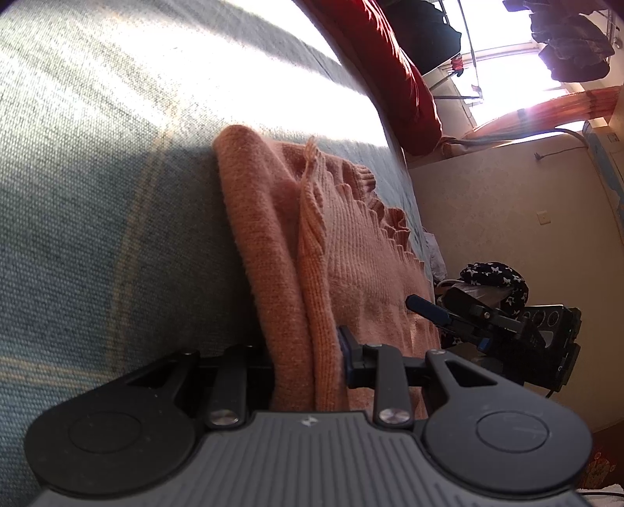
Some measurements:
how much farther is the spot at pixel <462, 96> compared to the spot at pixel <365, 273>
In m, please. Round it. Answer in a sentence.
Taking the spot at pixel <365, 273> as the reference, the spot at pixel <462, 96> is farther away by 1.7 m.
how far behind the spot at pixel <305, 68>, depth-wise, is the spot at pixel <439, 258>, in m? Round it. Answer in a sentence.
The additional distance from the camera to the spot at pixel <439, 258>, beyond the spot at pixel <305, 68>, is 1.2 m.
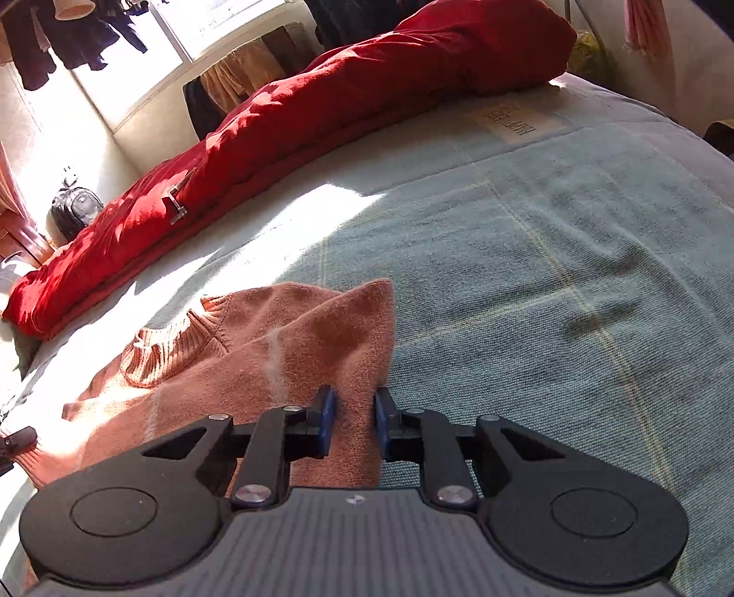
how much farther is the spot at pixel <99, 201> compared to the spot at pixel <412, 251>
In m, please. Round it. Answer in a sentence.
Taking the spot at pixel <412, 251> as the reference, the spot at pixel <99, 201> is farther away by 1.3 m.
